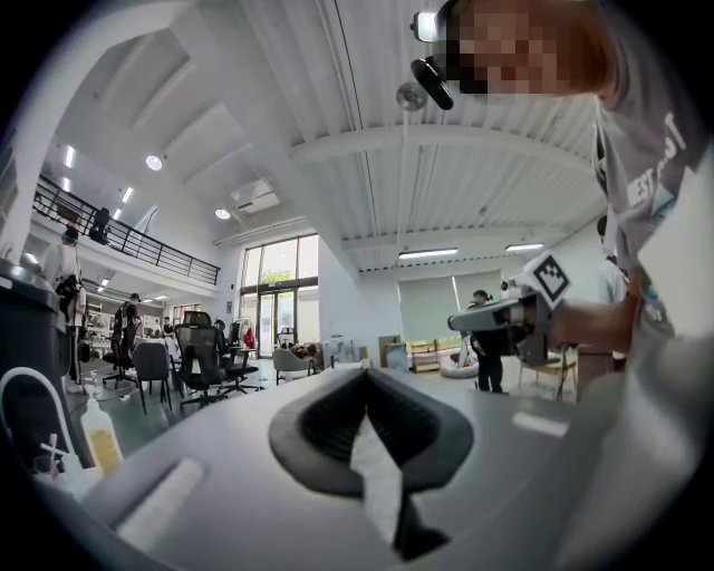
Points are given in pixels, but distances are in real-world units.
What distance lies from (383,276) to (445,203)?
10.095ft

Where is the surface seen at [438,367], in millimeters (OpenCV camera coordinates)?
(1971, 2175, 3939)

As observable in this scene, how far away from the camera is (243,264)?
6233 millimetres

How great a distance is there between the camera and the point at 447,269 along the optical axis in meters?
4.962

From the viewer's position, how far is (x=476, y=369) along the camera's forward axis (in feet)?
9.679

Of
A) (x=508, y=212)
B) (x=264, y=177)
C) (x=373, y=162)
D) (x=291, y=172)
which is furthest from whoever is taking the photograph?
(x=264, y=177)

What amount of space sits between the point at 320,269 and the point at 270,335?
296.4 cm

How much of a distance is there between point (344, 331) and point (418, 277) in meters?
2.796

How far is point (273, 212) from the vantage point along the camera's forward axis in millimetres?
5571

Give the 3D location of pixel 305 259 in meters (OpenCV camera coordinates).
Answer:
(-2.143, -0.940, 5.885)

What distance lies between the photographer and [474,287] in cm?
480.8

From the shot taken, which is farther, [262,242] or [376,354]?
[262,242]

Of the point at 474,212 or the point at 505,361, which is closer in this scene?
the point at 474,212

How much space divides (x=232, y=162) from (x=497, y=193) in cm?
674.0

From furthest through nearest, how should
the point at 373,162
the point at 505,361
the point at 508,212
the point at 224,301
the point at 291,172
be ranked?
the point at 224,301 → the point at 505,361 → the point at 508,212 → the point at 373,162 → the point at 291,172

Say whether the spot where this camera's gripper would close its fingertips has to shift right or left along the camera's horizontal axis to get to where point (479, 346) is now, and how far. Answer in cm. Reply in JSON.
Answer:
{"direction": "right", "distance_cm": 18.2}

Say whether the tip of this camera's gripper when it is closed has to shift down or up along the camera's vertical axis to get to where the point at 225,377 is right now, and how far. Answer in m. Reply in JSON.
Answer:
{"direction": "down", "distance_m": 1.122}

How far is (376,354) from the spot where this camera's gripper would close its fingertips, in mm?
4827

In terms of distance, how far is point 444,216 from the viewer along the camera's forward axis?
8.637 feet

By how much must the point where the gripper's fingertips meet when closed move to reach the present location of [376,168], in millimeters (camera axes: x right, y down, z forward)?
(137, -1392, 1593)

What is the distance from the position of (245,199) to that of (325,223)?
4.079 metres

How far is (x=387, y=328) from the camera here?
4.695m

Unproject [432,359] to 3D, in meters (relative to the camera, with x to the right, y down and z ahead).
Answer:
(1.853, 2.032, 4.150)

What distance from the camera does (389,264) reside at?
4854mm

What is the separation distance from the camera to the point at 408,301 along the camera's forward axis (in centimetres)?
490.8

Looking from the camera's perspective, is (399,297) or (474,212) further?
(399,297)

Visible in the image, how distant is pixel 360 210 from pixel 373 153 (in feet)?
3.100
